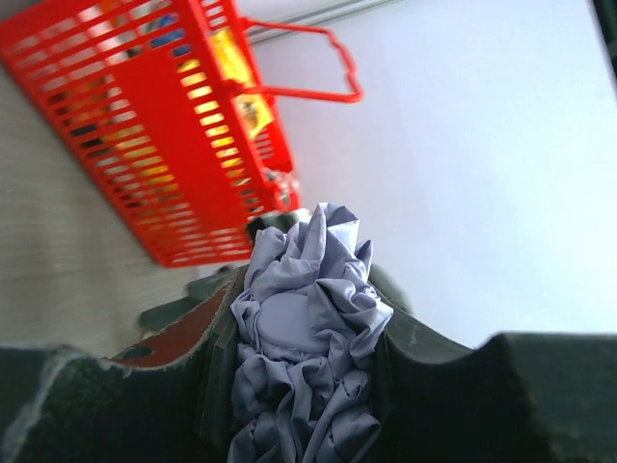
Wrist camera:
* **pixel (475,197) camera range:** 30.0 in
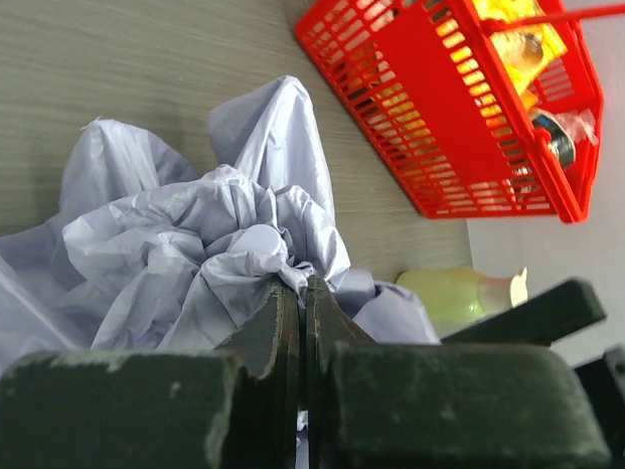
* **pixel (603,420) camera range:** 7.3 in
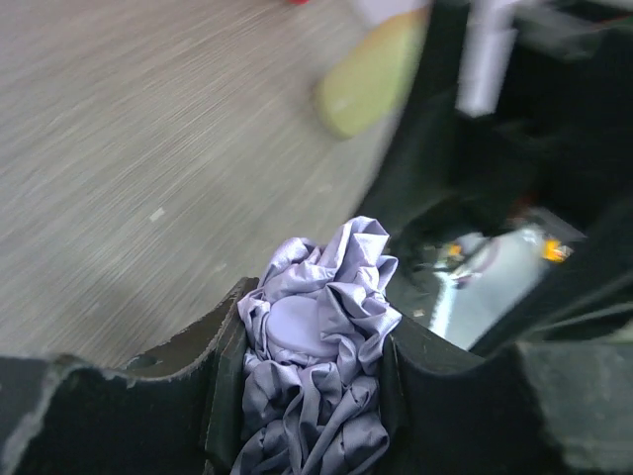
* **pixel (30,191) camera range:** 9.5 in
